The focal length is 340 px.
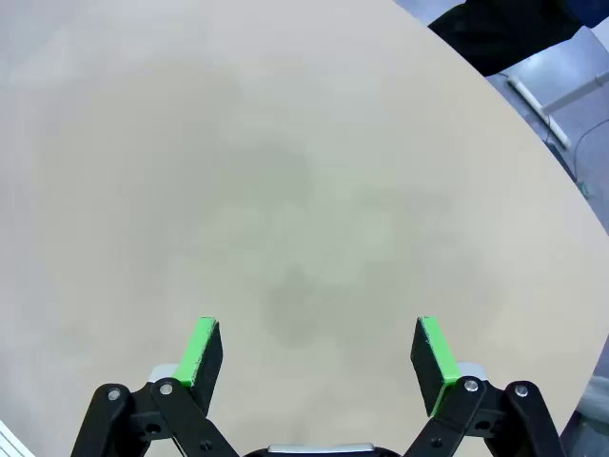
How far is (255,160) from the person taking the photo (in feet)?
0.878

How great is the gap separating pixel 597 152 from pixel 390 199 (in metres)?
2.196

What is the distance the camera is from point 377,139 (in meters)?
0.289

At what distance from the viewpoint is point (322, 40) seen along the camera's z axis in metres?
0.294

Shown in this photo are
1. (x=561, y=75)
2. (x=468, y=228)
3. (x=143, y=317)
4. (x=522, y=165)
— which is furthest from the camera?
(x=561, y=75)

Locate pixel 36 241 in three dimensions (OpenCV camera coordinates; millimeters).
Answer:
(-227, 4, 227)

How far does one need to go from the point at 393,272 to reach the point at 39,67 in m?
0.396

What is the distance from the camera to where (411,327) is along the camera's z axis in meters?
0.275

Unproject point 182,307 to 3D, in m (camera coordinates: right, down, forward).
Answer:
(-0.094, 0.054, 0.245)

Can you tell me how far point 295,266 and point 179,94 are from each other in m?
0.174

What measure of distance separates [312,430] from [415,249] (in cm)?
17.3

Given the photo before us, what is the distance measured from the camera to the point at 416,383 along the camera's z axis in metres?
0.270

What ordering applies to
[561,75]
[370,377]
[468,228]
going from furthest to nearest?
1. [561,75]
2. [468,228]
3. [370,377]

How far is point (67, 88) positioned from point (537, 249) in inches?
19.55

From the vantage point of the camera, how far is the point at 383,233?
28.0 centimetres

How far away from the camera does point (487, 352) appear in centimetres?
28.5

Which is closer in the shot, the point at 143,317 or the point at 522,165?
the point at 143,317

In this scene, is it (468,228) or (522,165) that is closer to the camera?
(468,228)

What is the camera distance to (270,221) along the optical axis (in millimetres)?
264

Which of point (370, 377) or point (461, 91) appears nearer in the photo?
point (370, 377)

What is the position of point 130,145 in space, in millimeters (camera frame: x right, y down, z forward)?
(-144, -74, 251)

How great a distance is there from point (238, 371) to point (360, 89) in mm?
261

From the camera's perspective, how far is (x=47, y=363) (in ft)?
0.710
